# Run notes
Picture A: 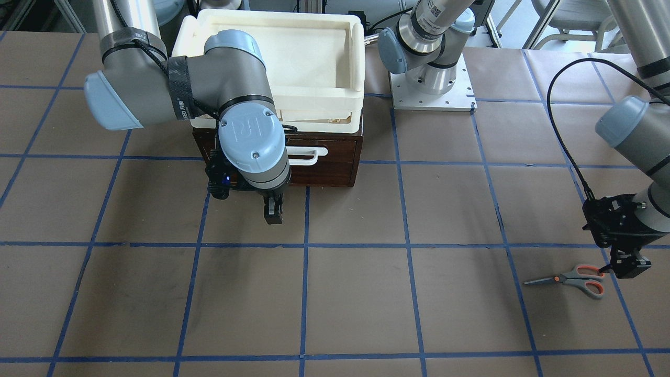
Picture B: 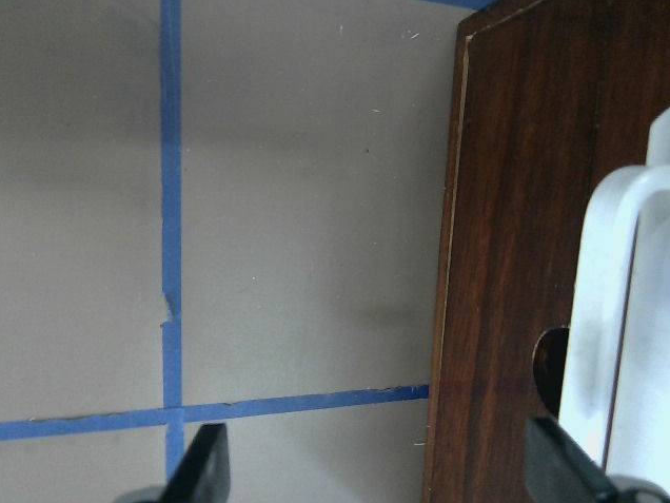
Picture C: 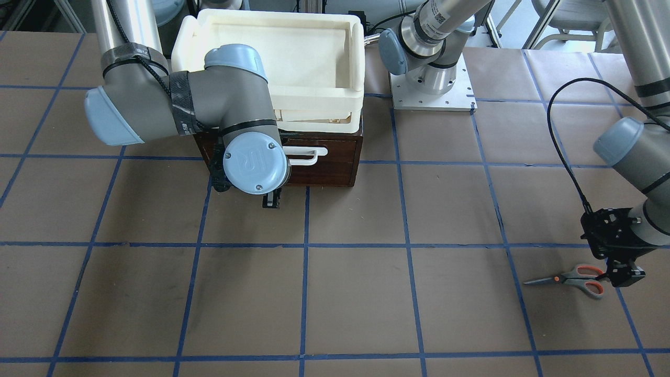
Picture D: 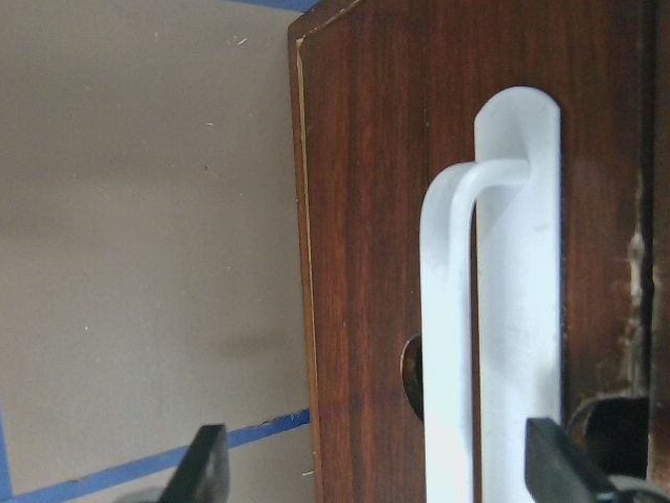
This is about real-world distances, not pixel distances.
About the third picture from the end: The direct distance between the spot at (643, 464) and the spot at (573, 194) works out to 10.2 centimeters.
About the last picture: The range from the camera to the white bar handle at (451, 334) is 13.1 centimeters.
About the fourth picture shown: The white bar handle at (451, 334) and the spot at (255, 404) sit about 18.4 centimeters from each other.
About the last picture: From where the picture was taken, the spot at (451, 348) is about 13.2 centimeters away.
